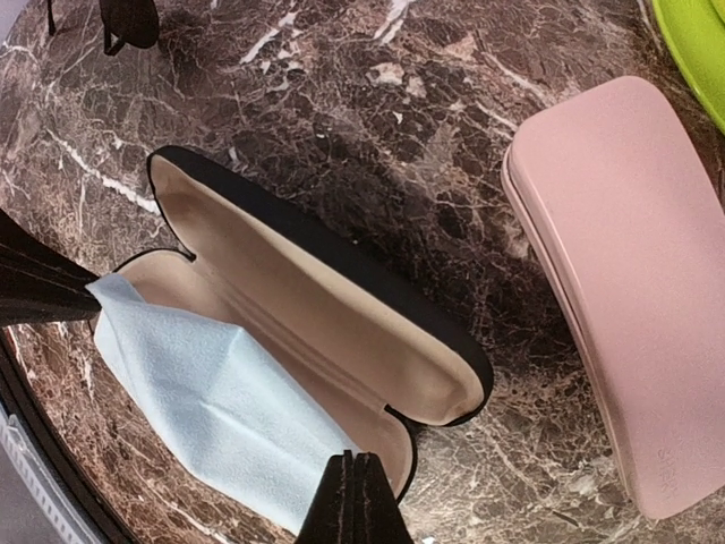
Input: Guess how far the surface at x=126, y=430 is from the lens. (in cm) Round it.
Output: Approximately 20 centimeters.
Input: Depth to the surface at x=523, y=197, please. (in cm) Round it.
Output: About 12 centimeters.
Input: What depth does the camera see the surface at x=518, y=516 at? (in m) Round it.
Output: Its depth is about 0.14 meters.
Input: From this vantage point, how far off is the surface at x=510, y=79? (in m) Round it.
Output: 0.14 meters from the camera.
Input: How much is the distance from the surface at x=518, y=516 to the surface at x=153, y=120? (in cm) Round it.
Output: roughly 28 centimeters
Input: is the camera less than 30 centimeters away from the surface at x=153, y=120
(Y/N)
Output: Y
